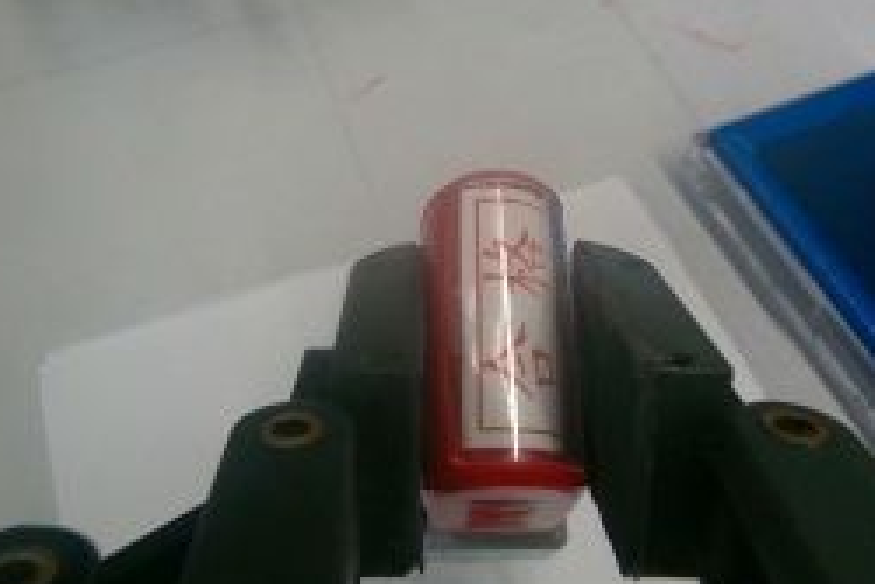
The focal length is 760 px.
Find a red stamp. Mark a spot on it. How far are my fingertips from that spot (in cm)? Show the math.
Where the fingertips would meet: at (489, 309), depth ≈ 11.2 cm
Red stamp: at (498, 330), depth ≈ 9.1 cm
Ahead = object depth - fingertip depth = 9.1 - 11.2 = -2.1 cm
Right of the fingertips ≈ -0.1 cm
Down from the fingertips ≈ 0.1 cm
Straight-line distance = sqrt(ahead^2 + right^2 + down^2) = sqrt((-2.1)^2 + (-0.1)^2 + 0.1^2) = 2.1 cm
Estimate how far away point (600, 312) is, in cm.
8.7
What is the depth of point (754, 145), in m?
0.185
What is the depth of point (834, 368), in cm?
16.7
